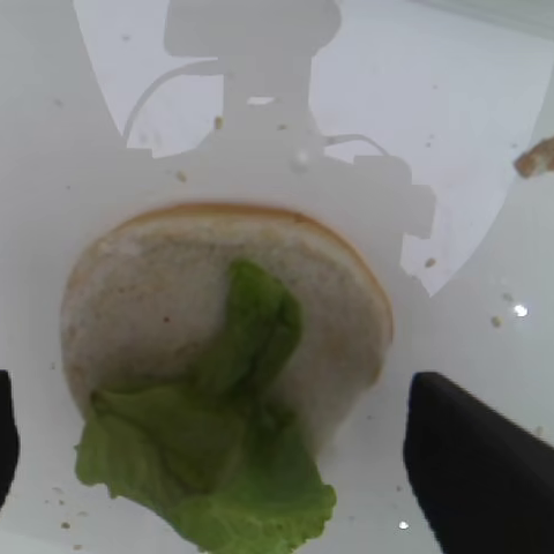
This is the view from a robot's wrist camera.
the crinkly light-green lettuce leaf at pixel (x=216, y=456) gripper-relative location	0.1 cm to the right, then 2.1 cm down, then 1.2 cm forward.
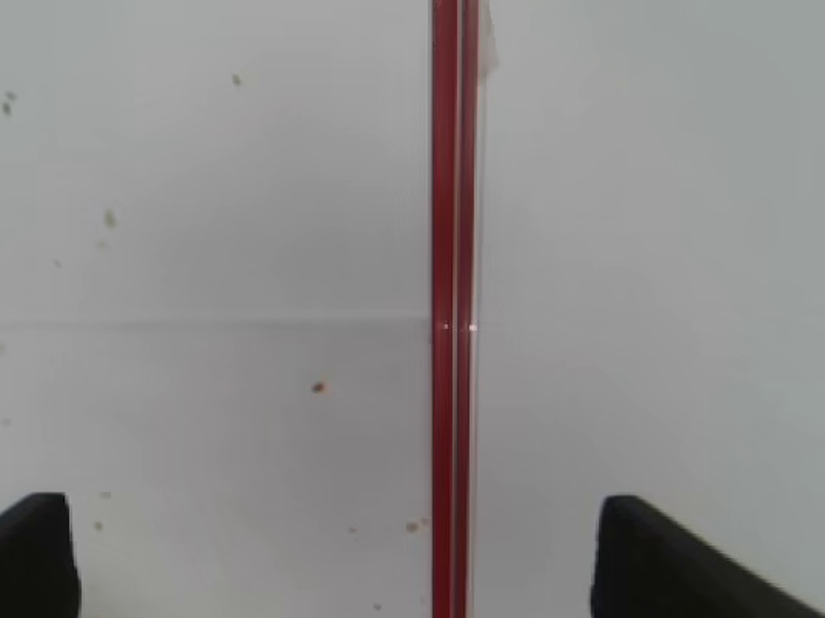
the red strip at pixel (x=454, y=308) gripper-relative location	3.1 cm to the right, then 1.2 cm up, then 8.6 cm forward.
